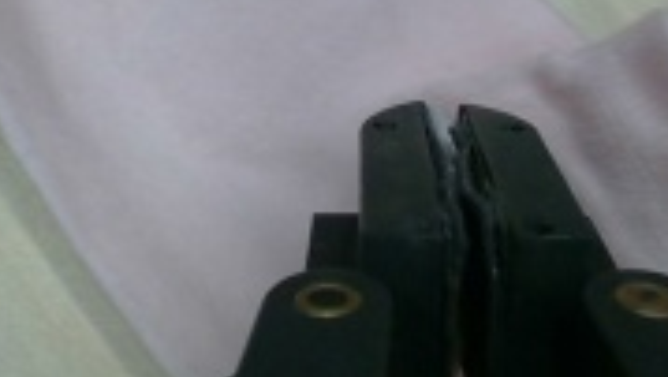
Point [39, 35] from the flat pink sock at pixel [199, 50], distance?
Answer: 2.1 centimetres
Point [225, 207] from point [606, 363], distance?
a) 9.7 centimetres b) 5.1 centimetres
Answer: b
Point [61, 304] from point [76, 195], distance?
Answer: 1.6 centimetres
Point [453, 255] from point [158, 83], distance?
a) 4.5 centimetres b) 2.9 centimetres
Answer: a
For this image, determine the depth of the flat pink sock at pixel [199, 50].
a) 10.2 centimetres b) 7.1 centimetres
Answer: a
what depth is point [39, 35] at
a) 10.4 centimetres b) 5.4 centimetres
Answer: a
